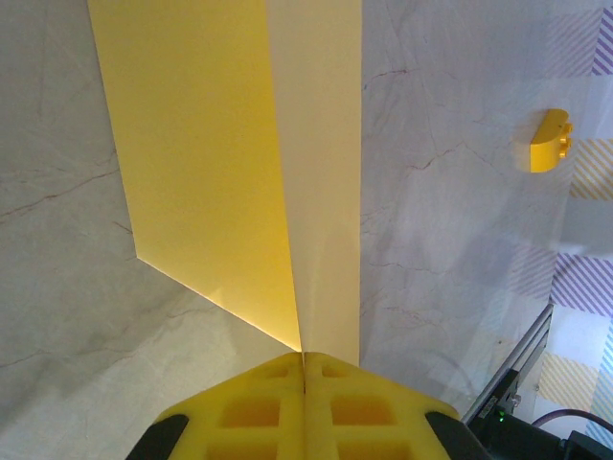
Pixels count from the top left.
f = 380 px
How far does the point at [196, 75] lie from the point of view of this shot (m)? Tell me briefly.
Answer: Estimated at 0.071m.
Given 0.04m, is the point at [54, 354] nearer the camera than that? Reply YES or NO.
Answer: NO
What distance separates the point at [279, 385] from the camera (m)? Tell me briefly.
Answer: I'd say 0.073m.
